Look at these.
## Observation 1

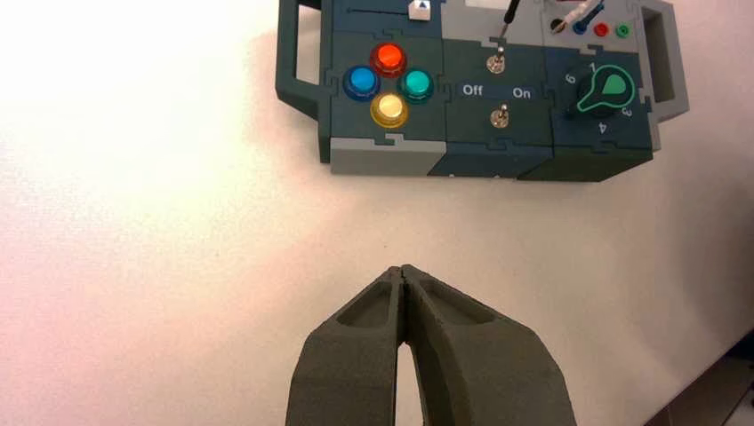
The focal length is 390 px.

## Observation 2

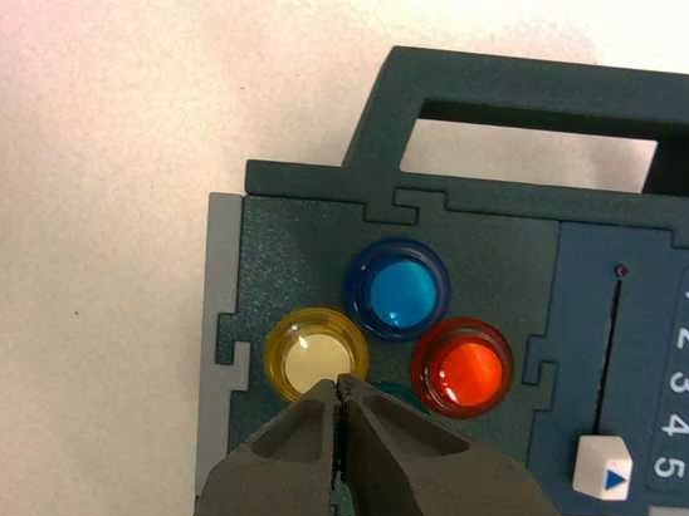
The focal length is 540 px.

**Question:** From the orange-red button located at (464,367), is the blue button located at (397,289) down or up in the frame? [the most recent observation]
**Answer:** up

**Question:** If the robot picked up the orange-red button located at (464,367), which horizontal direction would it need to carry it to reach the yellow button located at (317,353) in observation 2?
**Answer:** left

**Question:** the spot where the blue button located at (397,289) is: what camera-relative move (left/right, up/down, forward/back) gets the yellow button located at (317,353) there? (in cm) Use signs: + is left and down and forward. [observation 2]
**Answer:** [-2.4, -1.9, -0.3]

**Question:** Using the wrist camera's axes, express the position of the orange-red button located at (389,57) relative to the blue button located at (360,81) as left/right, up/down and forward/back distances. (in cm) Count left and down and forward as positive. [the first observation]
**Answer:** [-2.5, -2.4, 0.6]

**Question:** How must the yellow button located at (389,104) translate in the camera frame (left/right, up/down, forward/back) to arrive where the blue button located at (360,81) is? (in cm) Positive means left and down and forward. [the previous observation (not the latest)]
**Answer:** [2.5, -1.9, 0.1]

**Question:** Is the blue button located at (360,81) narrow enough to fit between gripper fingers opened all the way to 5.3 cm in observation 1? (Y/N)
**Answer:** Y

